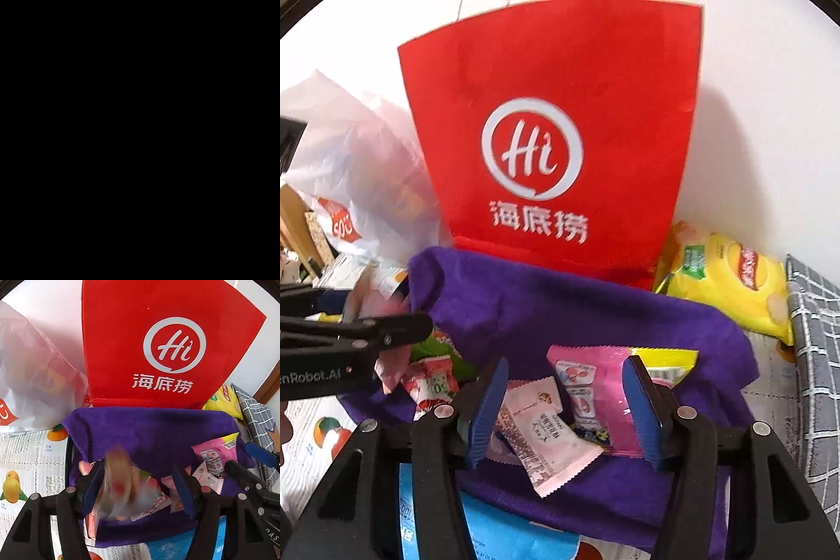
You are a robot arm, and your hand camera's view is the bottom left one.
> Estimate depth: the purple cloth near (x=153, y=431).
Options: 242 mm | 114 mm
242 mm
> i need the depth for point (x=90, y=403)
Options: 253 mm | 85 mm | 438 mm | 147 mm
253 mm
> Point (x=142, y=378): less than 300 mm from camera?
Options: No | Yes
Yes
> What distance separates point (x=126, y=531) from the camera?
Options: 135 mm | 82 mm | 30 mm | 50 mm
135 mm
> distance from camera to point (x=246, y=379)?
Options: 230 mm | 366 mm
366 mm
